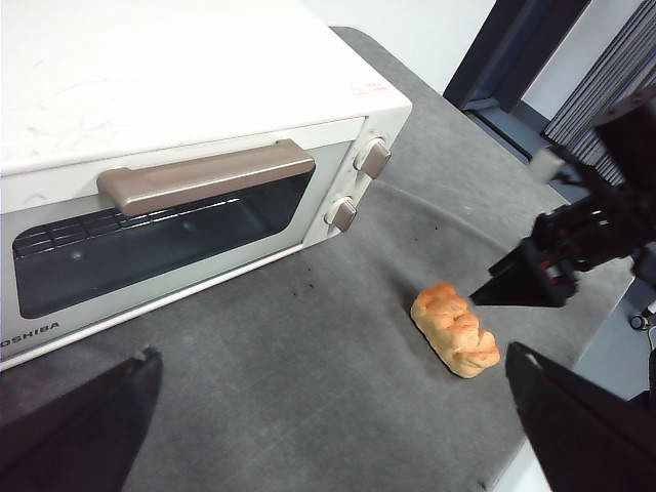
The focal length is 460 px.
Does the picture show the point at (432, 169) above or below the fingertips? Above
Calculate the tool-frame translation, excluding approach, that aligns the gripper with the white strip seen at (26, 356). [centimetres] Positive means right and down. -21.2, 11.1
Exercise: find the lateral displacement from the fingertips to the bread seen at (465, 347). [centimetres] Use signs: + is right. 13.1
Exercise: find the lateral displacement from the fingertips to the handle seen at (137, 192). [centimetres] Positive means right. -10.3
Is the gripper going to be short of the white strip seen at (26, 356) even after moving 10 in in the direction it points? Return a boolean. False
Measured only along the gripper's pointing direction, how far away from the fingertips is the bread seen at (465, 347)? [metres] 0.303
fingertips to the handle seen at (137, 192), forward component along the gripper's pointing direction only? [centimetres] 13.0
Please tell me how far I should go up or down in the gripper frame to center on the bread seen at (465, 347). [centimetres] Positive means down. 19.2
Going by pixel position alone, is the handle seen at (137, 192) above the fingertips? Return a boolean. True
